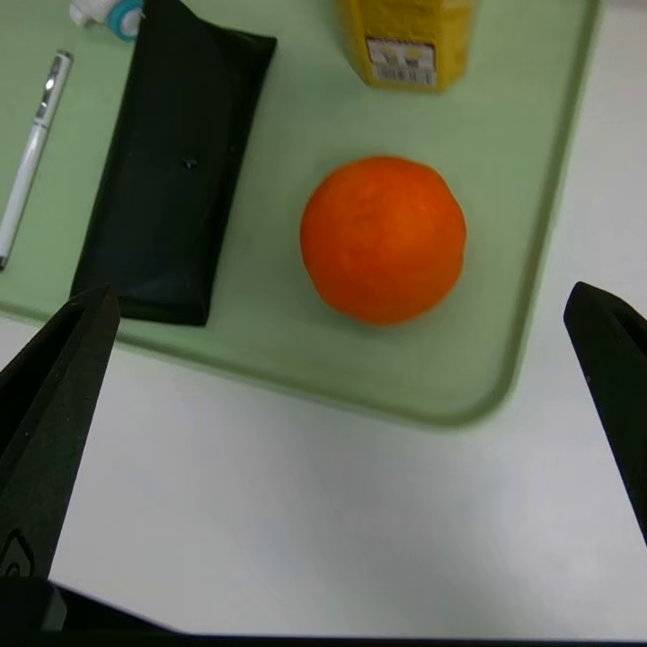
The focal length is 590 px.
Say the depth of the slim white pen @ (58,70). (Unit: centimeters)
34.8
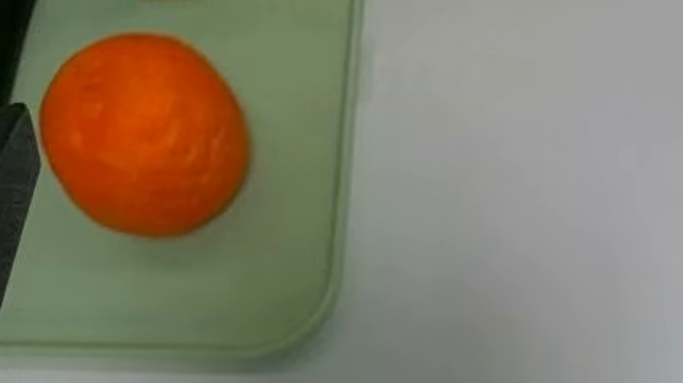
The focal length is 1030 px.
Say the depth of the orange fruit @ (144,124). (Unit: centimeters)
35.2
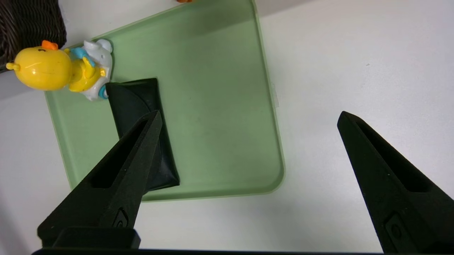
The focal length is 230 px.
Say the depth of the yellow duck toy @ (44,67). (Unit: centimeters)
26.1
